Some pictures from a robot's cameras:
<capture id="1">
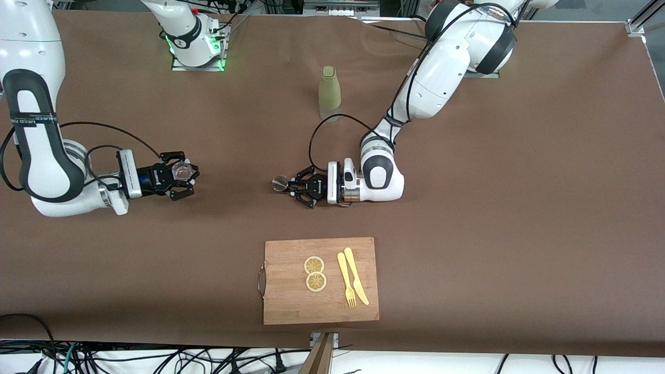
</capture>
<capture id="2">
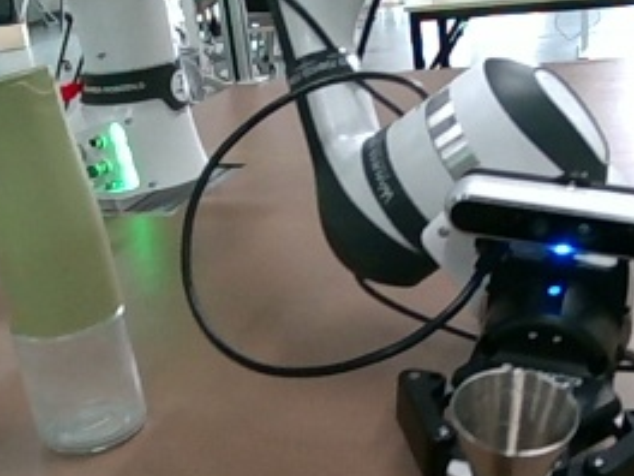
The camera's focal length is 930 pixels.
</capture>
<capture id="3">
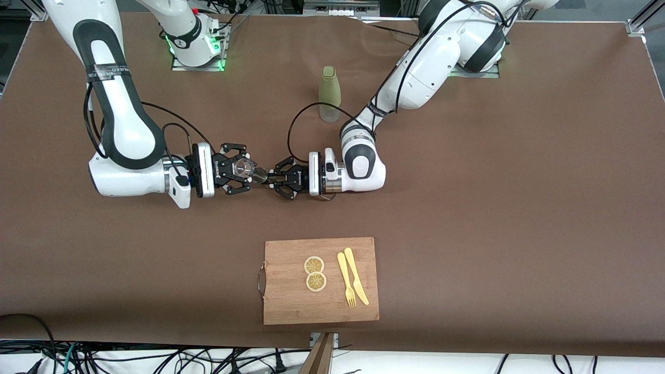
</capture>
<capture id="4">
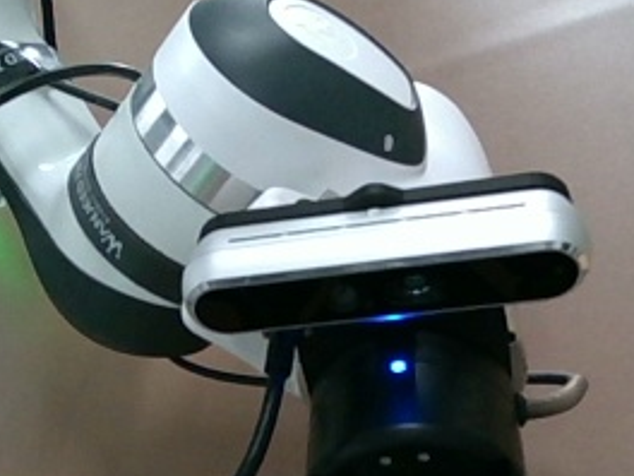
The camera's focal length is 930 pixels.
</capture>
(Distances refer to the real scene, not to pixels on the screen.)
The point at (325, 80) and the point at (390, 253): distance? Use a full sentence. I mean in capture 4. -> The distance from the point at (325, 80) to the point at (390, 253) is 91 millimetres.
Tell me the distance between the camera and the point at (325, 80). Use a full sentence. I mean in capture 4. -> From the lens, the point at (325, 80) is about 297 millimetres away.
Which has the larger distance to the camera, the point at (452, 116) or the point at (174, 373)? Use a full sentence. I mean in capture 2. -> Between the point at (452, 116) and the point at (174, 373), the greater distance from the camera belongs to the point at (174, 373).
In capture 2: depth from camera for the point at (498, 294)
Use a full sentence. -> The depth of the point at (498, 294) is 436 millimetres.
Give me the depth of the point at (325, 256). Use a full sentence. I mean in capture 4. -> In camera coordinates, the point at (325, 256) has a depth of 229 millimetres.
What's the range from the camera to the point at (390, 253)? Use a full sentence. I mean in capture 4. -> Seen from the camera, the point at (390, 253) lies at a depth of 225 millimetres.
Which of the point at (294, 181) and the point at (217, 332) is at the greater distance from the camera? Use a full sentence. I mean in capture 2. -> Checking the point at (294, 181) against the point at (217, 332), the farther from the camera turns out to be the point at (294, 181).
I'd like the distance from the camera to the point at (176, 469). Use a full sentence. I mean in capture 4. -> In camera coordinates, the point at (176, 469) has a depth of 507 millimetres.
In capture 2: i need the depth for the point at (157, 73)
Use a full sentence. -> The camera sees the point at (157, 73) at a depth of 1080 millimetres.
